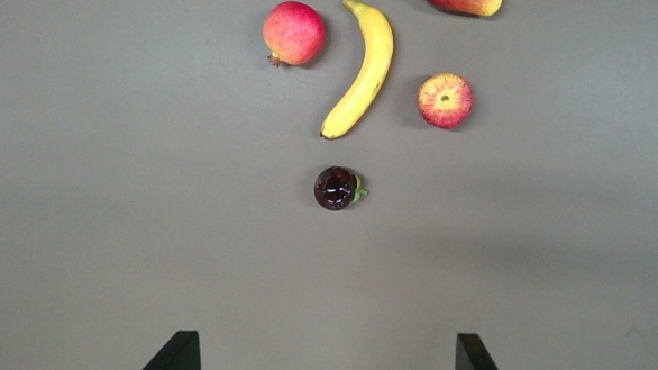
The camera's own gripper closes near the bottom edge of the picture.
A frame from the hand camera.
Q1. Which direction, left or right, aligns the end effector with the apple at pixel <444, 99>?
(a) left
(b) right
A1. b

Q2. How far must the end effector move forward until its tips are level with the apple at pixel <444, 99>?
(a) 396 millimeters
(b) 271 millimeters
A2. a

